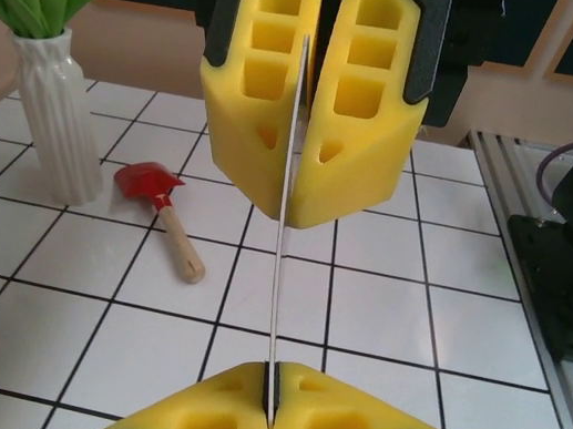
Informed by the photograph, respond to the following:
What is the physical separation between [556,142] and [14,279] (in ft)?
2.56

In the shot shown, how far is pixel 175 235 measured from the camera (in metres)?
0.43

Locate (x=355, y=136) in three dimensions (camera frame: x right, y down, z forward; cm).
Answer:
(1.5, -1.7, 10.0)

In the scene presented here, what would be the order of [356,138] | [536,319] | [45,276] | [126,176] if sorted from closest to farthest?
[356,138]
[45,276]
[536,319]
[126,176]

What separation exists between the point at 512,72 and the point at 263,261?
485 millimetres

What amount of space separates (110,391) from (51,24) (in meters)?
0.31

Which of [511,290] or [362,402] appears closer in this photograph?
[362,402]

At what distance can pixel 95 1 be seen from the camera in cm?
67.5

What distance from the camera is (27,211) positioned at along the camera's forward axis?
0.46 m

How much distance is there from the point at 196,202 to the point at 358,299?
21.5 centimetres

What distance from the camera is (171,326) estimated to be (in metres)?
0.38

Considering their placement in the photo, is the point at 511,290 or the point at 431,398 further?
the point at 511,290

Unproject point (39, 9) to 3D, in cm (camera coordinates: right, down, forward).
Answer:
(-20.0, -16.6, 34.6)

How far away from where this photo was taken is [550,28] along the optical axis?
61.9 centimetres

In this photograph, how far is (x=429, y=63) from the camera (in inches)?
4.12

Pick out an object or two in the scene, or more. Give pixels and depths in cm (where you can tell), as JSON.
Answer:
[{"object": "red toy shovel", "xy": [163, 207], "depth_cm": 45.4}, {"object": "card", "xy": [278, 279]}]

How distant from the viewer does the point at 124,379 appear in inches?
13.45

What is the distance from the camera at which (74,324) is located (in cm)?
37.1
